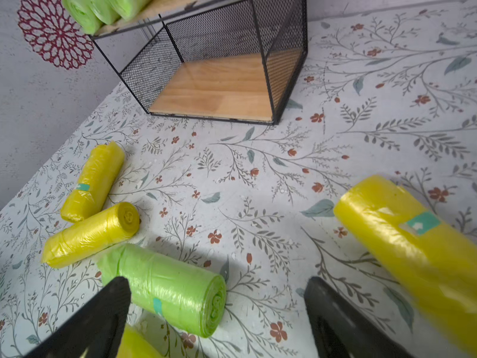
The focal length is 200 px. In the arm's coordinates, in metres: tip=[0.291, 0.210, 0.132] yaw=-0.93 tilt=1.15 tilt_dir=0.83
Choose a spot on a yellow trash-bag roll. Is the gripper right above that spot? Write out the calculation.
Yellow trash-bag roll: at (86, 198)
Where the gripper would land: (269, 313)
Gap right in the picture ≈ -0.257 m
Gap up in the picture ≈ 0.147 m
Picture right, in the arm's axes = (cos(yaw), sin(yaw)) = (cos(-0.93), sin(-0.93)) = (0.598, -0.802)
Picture up, in the arm's axes = (-sin(yaw), cos(yaw)) = (0.802, 0.598)
Move = gap right × picture right + gap up × picture up = -0.257 × (0.598, -0.802) + 0.147 × (0.802, 0.598) = (-0.036, 0.294) m
Goal = tip + move = (0.291, 0.210) + (-0.036, 0.294) = (0.255, 0.504) m
Length of the move = √((-0.036)² + 0.294²) = 0.296 m
Lined up (within 0.02 m)? 0.296 ≥ 0.02, so no
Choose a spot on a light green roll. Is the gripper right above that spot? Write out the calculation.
Light green roll: at (78, 12)
Where the gripper would land: (269, 313)
Gap right in the picture ≈ -0.186 m
Gap up in the picture ≈ 0.337 m
Picture right, in the arm's axes = (cos(yaw), sin(yaw)) = (cos(-0.93), sin(-0.93)) = (0.598, -0.802)
Picture up, in the arm's axes = (-sin(yaw), cos(yaw)) = (0.802, 0.598)
Move = gap right × picture right + gap up × picture up = -0.186 × (0.598, -0.802) + 0.337 × (0.802, 0.598) = (0.159, 0.351) m
Goal = tip + move = (0.291, 0.210) + (0.159, 0.351) = (0.450, 0.561) m
Length of the move = √(0.159² + 0.351²) = 0.385 m
Lined up (within 0.02 m)? 0.385 ≥ 0.02, so no
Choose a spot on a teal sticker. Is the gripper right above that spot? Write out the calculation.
Teal sticker: at (426, 220)
Where the gripper would land: (269, 313)
Gap right in the picture ≈ 0.125 m
Gap up in the picture ≈ 0.044 m
Picture right, in the arm's axes = (cos(yaw), sin(yaw)) = (cos(-0.93), sin(-0.93)) = (0.598, -0.802)
Picture up, in the arm's axes = (-sin(yaw), cos(yaw)) = (0.802, 0.598)
Move = gap right × picture right + gap up × picture up = 0.125 × (0.598, -0.802) + 0.044 × (0.802, 0.598) = (0.110, -0.074) m
Goal = tip + move = (0.291, 0.210) + (0.110, -0.074) = (0.401, 0.136) m
Length of the move = √(0.110² + (-0.074)²) = 0.133 m
Lined up (within 0.02 m)? 0.133 ≥ 0.02, so no
